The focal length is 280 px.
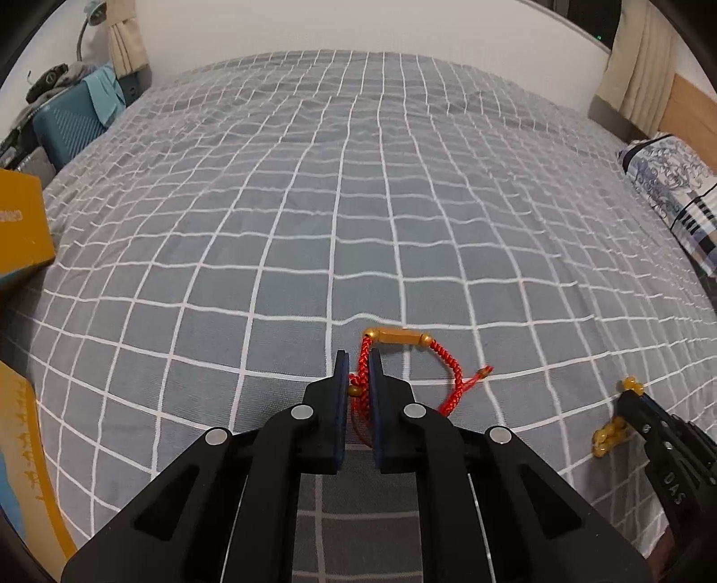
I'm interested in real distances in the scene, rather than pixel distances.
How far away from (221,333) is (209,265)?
6.1 cm

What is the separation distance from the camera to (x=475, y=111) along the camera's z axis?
0.494 metres

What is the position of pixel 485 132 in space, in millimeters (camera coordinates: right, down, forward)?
(257, -324, 435)

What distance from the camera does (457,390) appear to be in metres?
0.137

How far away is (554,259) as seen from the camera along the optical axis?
0.217 m

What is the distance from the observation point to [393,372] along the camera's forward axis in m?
0.144

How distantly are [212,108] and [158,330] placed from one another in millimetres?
569

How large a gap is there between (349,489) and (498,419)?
88mm

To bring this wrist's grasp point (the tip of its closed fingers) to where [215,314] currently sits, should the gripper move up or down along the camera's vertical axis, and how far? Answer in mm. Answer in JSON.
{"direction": "up", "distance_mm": 22}

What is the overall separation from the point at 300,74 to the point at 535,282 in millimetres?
712

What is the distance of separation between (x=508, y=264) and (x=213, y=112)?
0.606 metres

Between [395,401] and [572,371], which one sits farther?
[572,371]

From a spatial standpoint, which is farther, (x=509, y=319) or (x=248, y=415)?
(x=509, y=319)

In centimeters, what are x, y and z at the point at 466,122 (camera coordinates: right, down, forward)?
(22.6, -35.3, 45.3)

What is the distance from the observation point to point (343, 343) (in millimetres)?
154

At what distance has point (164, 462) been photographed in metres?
0.102

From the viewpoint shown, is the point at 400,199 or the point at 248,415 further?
the point at 400,199

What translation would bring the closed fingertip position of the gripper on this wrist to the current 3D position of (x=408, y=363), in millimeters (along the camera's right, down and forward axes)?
(29, 3, 18)

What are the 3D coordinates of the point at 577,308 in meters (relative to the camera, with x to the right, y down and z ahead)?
(0.191, 0.012, 0.181)

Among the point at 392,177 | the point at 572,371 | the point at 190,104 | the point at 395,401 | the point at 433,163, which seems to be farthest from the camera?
the point at 190,104

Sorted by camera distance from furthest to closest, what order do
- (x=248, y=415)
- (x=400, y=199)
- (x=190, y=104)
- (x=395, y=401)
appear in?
1. (x=190, y=104)
2. (x=400, y=199)
3. (x=248, y=415)
4. (x=395, y=401)

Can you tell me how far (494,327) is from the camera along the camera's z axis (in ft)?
0.555

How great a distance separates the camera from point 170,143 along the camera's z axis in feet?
1.173

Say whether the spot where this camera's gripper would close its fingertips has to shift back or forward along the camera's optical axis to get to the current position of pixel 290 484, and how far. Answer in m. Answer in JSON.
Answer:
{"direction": "back", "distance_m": 0.083}

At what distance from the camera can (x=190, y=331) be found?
5.92 inches

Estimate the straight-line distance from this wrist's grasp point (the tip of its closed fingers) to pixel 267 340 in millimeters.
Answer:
57

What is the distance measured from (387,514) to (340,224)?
20.6 cm
